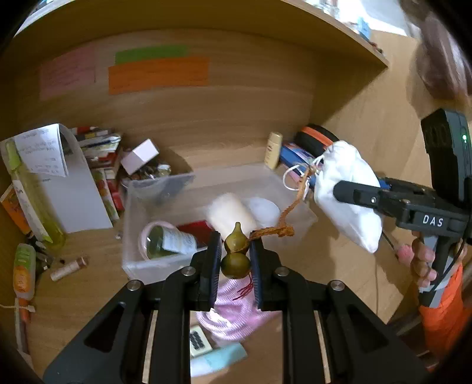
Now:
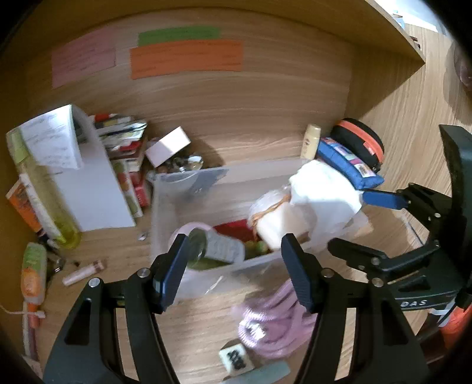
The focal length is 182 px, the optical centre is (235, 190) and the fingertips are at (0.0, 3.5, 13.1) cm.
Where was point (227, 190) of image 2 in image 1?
[194, 194]
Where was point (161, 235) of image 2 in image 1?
[133, 234]
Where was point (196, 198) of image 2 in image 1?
[165, 201]
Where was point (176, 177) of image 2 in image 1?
[147, 183]
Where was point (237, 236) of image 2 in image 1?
[192, 232]
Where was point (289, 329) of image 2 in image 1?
[240, 314]
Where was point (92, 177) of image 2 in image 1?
[75, 184]
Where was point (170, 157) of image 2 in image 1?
[142, 166]
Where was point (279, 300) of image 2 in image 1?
[230, 289]
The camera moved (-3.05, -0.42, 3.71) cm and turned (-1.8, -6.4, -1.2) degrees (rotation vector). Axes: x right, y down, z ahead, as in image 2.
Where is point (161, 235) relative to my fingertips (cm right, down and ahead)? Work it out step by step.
In image 1: (133, 234)
Lens distortion: too large to triangulate
Depth ≈ 18.0 cm
Right of the camera ≈ -8.0 cm
Down from the camera ≈ 4.8 cm
Offset = (right, down, depth) - fingertips = (-8.0, 4.8, 18.0) - (0.0, 3.5, 13.1) = (-8.0, 1.3, 4.9) cm
Is that point where the fingertips would close? no
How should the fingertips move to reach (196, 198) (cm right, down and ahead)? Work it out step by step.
In image 1: (165, 201)
Lens distortion: too large to triangulate
Depth ≈ 28.6 cm
Right of the camera ≈ -6.3 cm
Down from the camera ≈ 1.1 cm
Offset = (right, down, depth) - fingertips = (-6.3, 1.1, 28.6) - (0.0, 3.5, 13.1) = (-6.3, -2.4, 15.5) cm
Is that point where the fingertips would close? no
